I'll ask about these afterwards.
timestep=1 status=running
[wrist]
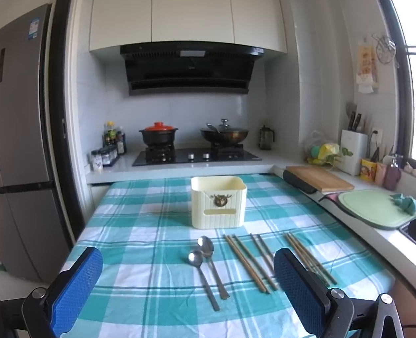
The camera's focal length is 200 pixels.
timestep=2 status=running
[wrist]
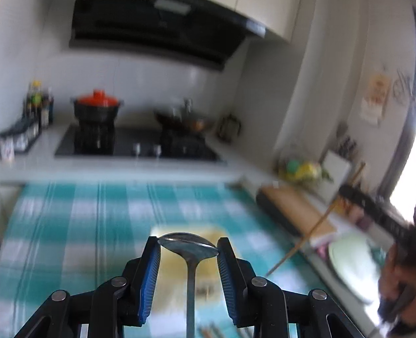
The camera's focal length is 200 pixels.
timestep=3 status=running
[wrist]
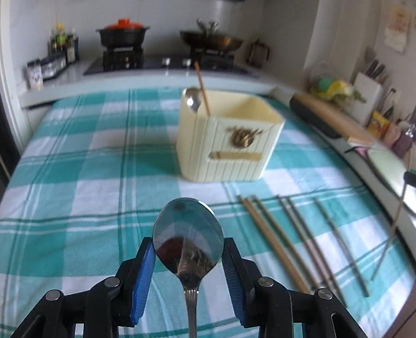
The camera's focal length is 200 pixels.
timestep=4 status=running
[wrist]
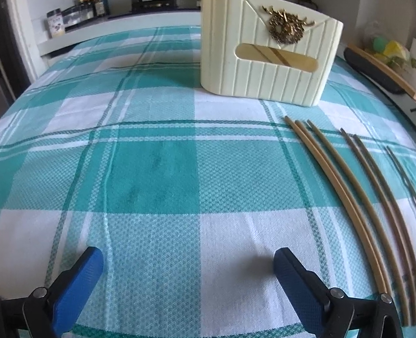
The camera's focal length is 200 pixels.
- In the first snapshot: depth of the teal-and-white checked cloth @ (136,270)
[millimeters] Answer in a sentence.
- It's roughly 408 millimetres from the lens.
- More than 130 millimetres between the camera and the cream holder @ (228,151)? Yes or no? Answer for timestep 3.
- yes
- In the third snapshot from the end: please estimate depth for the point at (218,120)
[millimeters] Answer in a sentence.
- I'd estimate 1395 millimetres.
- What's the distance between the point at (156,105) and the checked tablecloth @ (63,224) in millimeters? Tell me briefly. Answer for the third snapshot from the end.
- About 905 millimetres.
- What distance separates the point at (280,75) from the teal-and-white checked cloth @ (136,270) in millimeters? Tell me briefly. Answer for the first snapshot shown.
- Just about 1468 millimetres.
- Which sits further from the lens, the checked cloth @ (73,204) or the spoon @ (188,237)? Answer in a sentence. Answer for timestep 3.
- It would be the checked cloth.
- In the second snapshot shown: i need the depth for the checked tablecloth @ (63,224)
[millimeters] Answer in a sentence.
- It's roughly 424 millimetres from the lens.
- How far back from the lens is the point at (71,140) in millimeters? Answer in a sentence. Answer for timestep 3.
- The point at (71,140) sits about 390 millimetres away.
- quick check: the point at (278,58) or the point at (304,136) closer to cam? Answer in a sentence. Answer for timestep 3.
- The point at (304,136) is nearer the lens.
